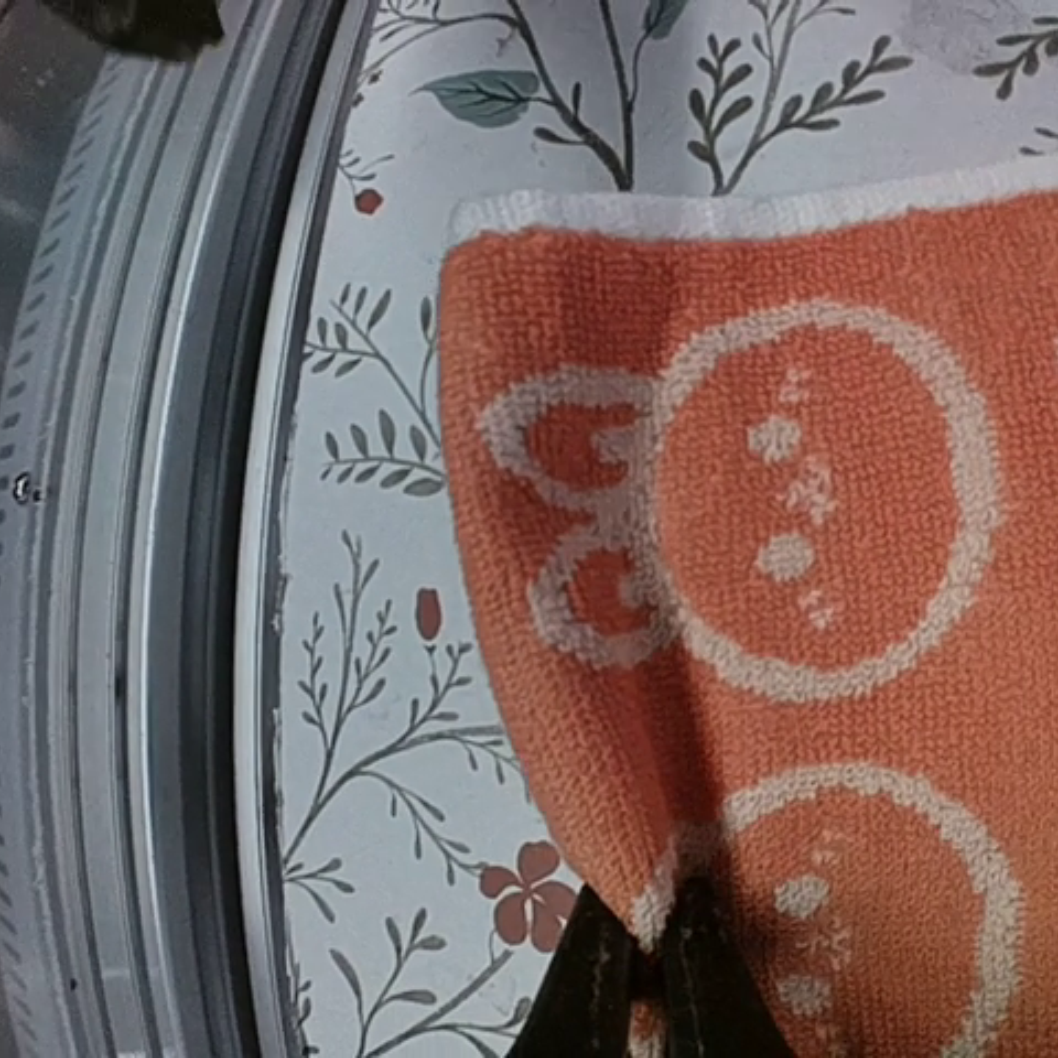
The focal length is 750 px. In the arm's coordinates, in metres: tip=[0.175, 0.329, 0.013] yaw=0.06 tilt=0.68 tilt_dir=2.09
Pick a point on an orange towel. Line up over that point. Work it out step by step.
Orange towel: pixel (895, 516)
Spot straight below the gripper: (665, 892)
Offset right in the image ≈ 0.034 m
Offset up in the image ≈ 0.051 m
Image right, in the arm's axes = (cos(yaw), sin(yaw)) = (cos(0.06), sin(0.06)) = (0.998, 0.060)
Image up, in the arm's axes = (-sin(yaw), cos(yaw)) = (-0.060, 0.998)
Move = offset right × image right + offset up × image up = 0.034 × (0.998, 0.060) + 0.051 × (-0.060, 0.998) = (0.031, 0.053) m
New position = tip + move = (0.175, 0.329) + (0.031, 0.053) = (0.206, 0.382) m
Distance to move = √(0.031² + 0.053²) = 0.061 m
Already lined up (within 0.02 m)? 0.061 ≥ 0.02, so no
